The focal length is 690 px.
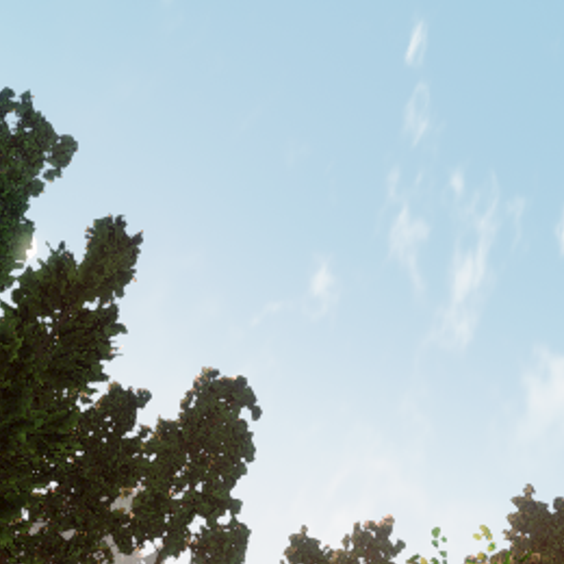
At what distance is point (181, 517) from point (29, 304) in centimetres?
1493

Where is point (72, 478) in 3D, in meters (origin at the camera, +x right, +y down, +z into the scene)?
(-11.82, 11.74, 41.76)

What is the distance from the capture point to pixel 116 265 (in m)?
47.8

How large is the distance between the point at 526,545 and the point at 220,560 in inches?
1092

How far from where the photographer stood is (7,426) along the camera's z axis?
3634 cm

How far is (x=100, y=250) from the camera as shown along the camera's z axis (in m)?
47.2

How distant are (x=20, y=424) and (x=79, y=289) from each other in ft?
35.7

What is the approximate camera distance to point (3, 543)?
114ft

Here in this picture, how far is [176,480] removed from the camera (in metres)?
44.3

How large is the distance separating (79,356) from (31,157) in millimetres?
21714

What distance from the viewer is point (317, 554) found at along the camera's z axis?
5051 cm

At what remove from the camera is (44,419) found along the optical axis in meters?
39.4

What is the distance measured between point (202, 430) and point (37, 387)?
10305 millimetres

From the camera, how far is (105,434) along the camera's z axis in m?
45.5

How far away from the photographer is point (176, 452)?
4864 cm

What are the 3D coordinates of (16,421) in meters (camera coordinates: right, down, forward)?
(-12.51, 7.17, 35.86)

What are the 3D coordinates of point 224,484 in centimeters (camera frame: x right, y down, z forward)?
(-366, 1371, 4586)
